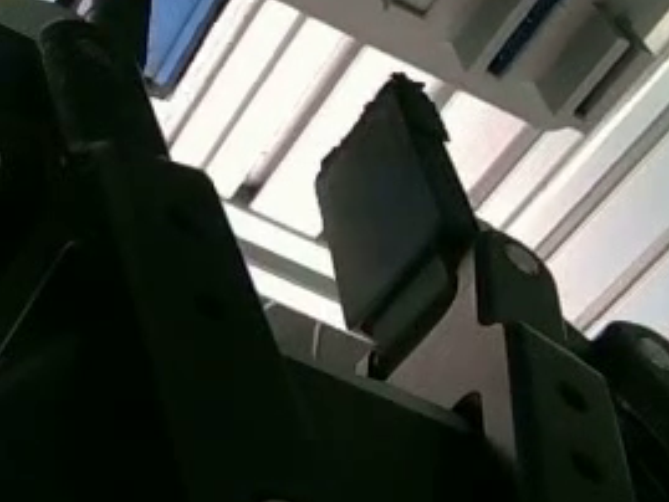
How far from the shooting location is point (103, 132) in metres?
0.10

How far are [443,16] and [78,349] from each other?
0.28m

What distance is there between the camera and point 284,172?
1.270ft

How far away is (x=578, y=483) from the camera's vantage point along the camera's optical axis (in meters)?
0.09

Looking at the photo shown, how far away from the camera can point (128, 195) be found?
0.08 meters

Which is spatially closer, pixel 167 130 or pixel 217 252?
pixel 217 252

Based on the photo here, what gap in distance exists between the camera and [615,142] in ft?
1.28

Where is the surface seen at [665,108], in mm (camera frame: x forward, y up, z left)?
(384, 54, -122)

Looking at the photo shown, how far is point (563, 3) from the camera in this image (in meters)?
0.31

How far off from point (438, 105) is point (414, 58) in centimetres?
2.9

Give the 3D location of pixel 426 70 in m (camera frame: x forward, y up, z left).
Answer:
(0.356, 0.065, -0.032)

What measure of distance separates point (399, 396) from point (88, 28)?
54 mm

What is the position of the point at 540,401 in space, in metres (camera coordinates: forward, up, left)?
(0.097, -0.013, -0.019)

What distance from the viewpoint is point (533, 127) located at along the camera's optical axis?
0.38 m

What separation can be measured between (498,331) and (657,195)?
1.070 feet

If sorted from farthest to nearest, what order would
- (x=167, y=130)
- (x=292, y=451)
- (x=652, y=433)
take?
1. (x=167, y=130)
2. (x=652, y=433)
3. (x=292, y=451)

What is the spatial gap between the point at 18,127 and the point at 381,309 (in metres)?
0.06

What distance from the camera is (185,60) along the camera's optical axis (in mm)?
173

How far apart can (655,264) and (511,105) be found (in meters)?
0.11

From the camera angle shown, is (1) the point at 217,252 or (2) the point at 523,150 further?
(2) the point at 523,150

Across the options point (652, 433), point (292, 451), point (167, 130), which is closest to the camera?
point (292, 451)

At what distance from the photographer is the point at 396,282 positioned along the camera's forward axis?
133 mm

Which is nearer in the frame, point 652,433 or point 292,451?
point 292,451
